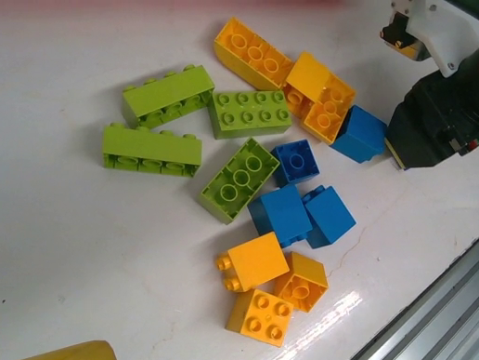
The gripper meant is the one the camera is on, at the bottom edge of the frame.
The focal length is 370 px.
From the tips of the fingers, how far forward along the approach axis is the small blue brick at pixel (360, 139)? -> About 254 millimeters
fingers to the long green lego at pixel (232, 188) how far -> About 197 millimeters
Distance, please: fingertips to the green brick at pixel (240, 113). -> About 235 millimeters
If I wanted my jaws lined up with the small blue brick at pixel (360, 139), how far would I slide sideways? -> Right by 57 millimeters
